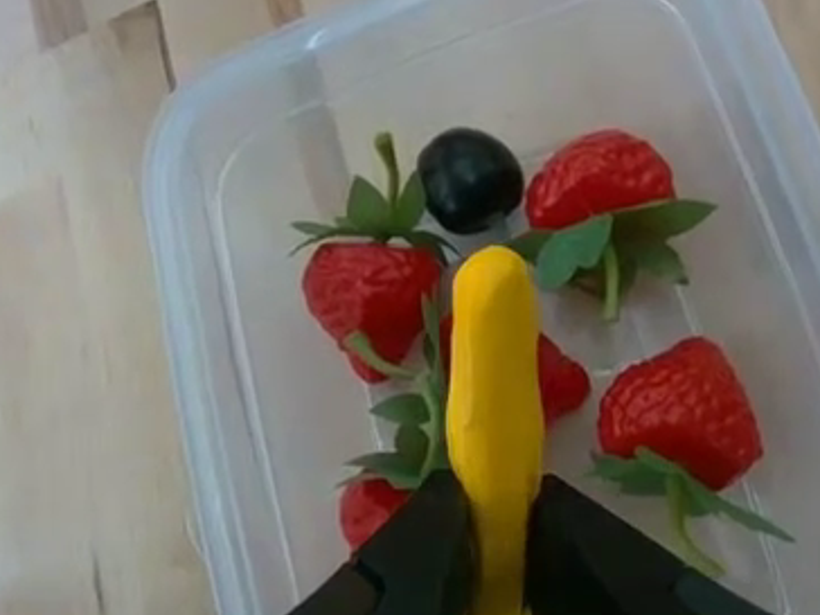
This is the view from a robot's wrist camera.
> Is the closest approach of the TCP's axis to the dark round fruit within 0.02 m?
No
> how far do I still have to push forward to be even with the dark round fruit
Roughly 0.107 m.
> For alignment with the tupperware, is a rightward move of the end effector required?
Yes
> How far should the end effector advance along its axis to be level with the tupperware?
0.162 m forward.
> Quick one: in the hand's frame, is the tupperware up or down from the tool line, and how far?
About 0.074 m up.
